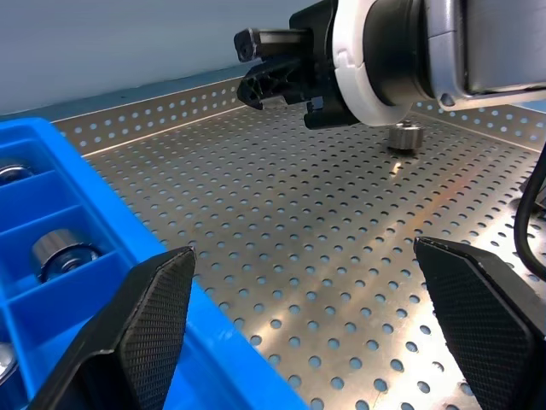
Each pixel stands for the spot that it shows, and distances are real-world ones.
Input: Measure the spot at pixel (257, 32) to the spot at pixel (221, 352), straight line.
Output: 131 mm
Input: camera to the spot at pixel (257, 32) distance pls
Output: 148 mm
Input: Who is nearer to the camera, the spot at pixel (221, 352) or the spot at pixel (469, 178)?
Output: the spot at pixel (221, 352)
